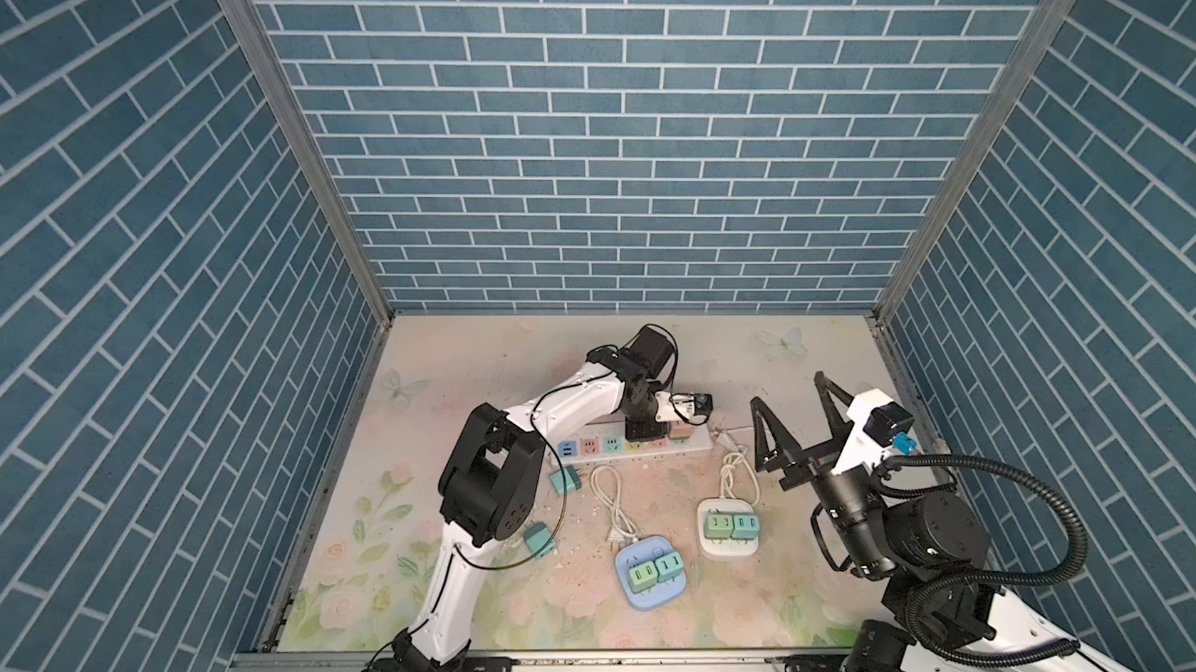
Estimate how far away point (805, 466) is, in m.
0.532
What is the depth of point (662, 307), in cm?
127.4
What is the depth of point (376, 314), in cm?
123.8
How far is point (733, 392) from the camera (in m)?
1.097
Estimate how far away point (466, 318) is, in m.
1.242
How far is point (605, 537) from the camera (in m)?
0.890
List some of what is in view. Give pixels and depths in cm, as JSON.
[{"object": "blue square power socket", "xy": [669, 592], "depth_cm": 81.3}, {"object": "blue socket white cable", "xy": [607, 480], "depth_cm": 96.5}, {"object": "white square power socket", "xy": [749, 547], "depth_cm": 85.7}]
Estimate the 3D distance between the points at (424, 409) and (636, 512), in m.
0.481
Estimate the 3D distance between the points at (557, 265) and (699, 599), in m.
0.728
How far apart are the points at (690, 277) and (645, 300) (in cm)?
12.6
